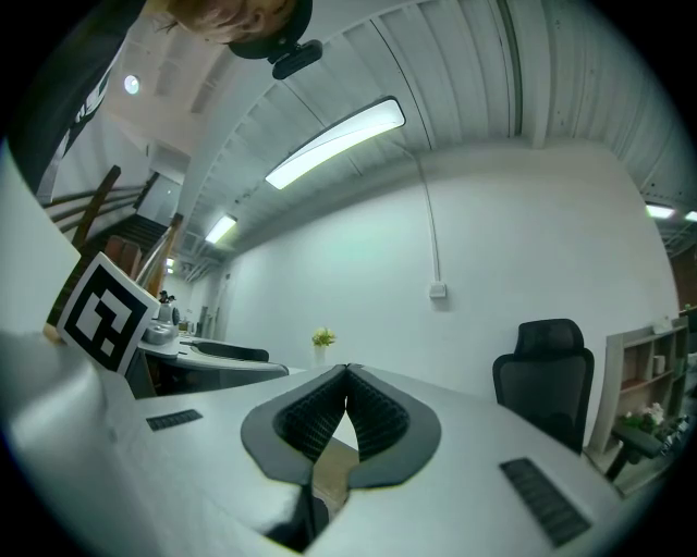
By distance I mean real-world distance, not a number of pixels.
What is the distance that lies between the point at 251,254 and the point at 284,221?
0.92 m

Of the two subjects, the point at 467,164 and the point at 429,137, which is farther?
the point at 429,137

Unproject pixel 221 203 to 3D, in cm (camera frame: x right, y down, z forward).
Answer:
(-193.7, -114.3, 199.6)

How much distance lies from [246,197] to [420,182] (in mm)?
2167

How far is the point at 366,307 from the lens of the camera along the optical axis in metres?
1.07

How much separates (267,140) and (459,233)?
1.80 metres

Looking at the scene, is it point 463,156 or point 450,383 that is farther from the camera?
point 463,156

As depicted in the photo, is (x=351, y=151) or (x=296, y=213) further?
(x=296, y=213)

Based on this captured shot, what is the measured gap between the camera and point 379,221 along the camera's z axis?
122.9 cm

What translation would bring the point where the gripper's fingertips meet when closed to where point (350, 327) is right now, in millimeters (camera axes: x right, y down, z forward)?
(18, 285, 983)

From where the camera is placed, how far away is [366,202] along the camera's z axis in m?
1.37

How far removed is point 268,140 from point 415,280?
1.77 meters

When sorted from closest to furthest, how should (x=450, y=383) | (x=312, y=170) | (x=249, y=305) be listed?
1. (x=450, y=383)
2. (x=312, y=170)
3. (x=249, y=305)

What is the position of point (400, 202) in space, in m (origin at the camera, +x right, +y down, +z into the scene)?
(0.402, -0.591, 1.173)

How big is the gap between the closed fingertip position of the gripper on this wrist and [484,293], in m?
0.94

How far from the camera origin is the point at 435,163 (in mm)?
1098

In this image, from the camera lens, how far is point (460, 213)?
0.89 meters

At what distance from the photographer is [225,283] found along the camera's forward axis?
2.92 m

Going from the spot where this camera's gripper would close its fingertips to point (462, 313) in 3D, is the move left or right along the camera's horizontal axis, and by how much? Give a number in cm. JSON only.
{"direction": "right", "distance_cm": 60.3}

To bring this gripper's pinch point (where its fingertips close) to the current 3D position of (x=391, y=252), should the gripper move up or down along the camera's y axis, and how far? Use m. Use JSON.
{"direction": "up", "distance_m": 0.230}

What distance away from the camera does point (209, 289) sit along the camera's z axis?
11.667 feet

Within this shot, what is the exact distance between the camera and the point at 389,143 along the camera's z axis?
118.5 centimetres

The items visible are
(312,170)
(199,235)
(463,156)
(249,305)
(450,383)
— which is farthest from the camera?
(199,235)

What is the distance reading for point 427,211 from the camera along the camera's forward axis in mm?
1027

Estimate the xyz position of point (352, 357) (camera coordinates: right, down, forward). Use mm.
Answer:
(25, 518, 1011)

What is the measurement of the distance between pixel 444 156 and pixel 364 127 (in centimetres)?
77.1

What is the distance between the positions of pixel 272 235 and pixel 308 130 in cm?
150.1
